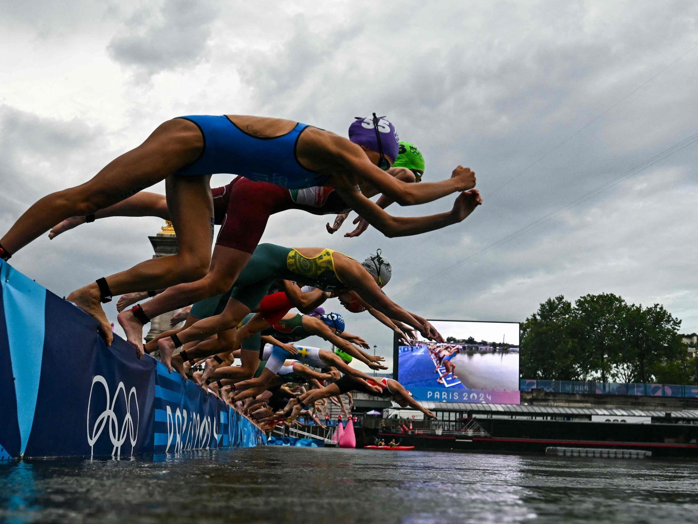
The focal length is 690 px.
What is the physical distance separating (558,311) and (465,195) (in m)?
60.9

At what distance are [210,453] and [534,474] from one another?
3508mm

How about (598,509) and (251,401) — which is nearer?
(598,509)

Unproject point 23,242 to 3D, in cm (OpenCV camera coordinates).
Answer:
(-155, -10, 315)

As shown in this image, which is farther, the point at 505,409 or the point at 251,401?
the point at 505,409

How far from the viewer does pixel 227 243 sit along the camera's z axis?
498cm

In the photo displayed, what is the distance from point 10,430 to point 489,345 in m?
42.3

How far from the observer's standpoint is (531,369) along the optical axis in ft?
202

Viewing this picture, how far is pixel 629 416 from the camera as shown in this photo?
38.3m

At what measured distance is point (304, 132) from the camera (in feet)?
11.2

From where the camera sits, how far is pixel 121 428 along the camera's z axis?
486 cm

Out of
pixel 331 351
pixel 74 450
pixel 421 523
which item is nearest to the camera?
pixel 421 523

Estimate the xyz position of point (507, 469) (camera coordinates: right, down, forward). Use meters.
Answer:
(0.90, 1.20, 4.06)

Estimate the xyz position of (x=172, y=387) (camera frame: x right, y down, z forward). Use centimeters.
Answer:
(-184, 131, 702)

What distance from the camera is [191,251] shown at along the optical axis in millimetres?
3670

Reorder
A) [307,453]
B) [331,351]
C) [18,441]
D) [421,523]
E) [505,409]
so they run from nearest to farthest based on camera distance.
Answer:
[421,523], [18,441], [307,453], [331,351], [505,409]

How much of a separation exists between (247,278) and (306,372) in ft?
25.3

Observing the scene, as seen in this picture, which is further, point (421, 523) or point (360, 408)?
point (360, 408)

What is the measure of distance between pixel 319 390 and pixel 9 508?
47.6ft

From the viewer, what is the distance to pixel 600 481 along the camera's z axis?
114 inches

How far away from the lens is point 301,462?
175 inches

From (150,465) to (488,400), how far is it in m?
42.7

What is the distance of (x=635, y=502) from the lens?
1.85 meters
